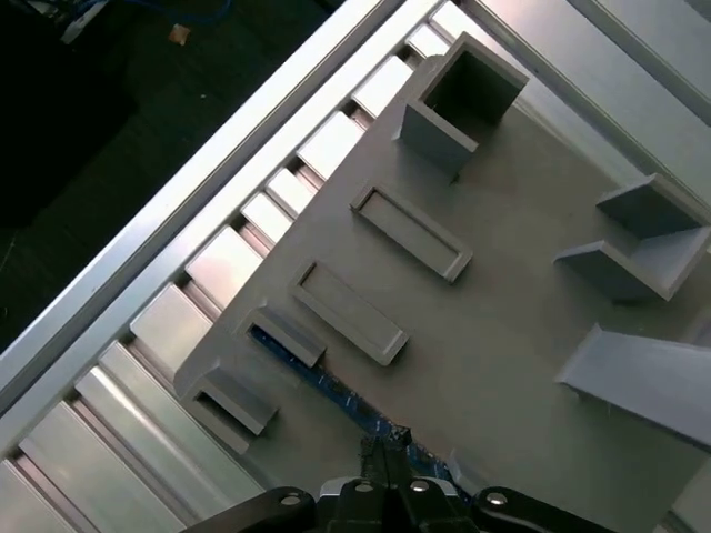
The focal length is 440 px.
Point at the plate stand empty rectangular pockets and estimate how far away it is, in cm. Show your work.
Pixel: (411, 231)
Edges: (362, 192), (463, 268)
Apparent size = sqrt((463 - 362)^2 + (268 - 192)^2) = 126 px
True size ≈ 5.6 cm
Distance from the camera = focal length * true size / apparent size = 440 * 5.6 / 126 = 19.6 cm
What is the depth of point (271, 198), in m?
0.218
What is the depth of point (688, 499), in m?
0.204
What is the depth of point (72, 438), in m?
0.213
